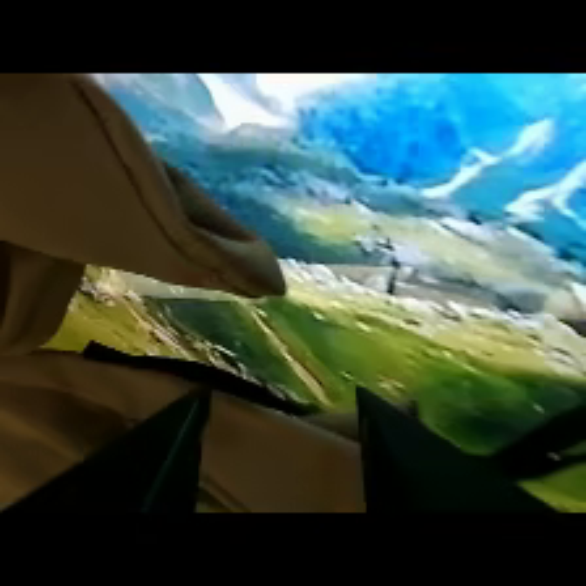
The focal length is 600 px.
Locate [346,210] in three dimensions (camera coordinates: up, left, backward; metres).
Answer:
(0.041, -0.032, -0.214)

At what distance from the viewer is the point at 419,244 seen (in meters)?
0.21

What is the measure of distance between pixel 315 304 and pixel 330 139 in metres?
0.06

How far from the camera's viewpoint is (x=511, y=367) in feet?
0.72

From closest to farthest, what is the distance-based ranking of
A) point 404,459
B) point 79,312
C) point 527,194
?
point 404,459
point 527,194
point 79,312

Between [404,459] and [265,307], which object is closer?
[404,459]

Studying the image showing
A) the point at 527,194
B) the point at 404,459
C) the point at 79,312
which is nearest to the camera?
the point at 404,459

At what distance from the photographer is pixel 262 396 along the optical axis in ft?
0.86

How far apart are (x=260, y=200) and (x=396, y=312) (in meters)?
0.07

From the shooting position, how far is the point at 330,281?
229 millimetres

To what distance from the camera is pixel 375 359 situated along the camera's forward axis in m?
0.24

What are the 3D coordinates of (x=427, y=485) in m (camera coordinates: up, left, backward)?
(-0.030, -0.032, -0.111)

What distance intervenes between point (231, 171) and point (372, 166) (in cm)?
5.2

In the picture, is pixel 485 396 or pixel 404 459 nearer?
pixel 404 459

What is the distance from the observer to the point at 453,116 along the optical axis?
18.7 cm

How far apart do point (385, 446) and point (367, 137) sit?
4.36 inches

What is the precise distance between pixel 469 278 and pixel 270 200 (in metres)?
0.08

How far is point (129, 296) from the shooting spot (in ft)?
0.87

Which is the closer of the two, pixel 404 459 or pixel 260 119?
pixel 404 459

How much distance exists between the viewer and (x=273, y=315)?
24.4 centimetres

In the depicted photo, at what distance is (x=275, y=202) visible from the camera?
22.1 centimetres

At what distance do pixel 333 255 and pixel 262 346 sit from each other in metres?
0.05

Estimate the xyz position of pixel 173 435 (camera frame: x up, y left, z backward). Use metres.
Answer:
(-0.024, 0.018, -0.131)
